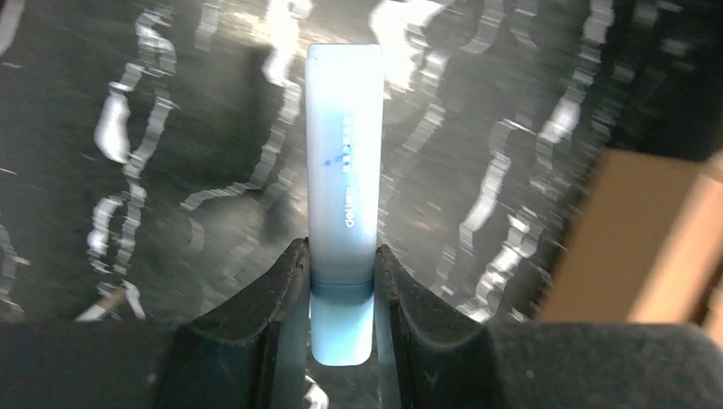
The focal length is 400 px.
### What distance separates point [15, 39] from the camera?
The depth is 13.0 centimeters.

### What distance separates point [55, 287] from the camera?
The depth is 16.3 centimeters.

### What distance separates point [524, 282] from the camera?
The depth is 28.5 centimeters.

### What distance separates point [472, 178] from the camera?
The depth is 23.1 centimeters.

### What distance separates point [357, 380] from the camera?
The depth is 25.5 centimeters.

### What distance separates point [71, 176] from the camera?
The depth is 15.1 centimeters.

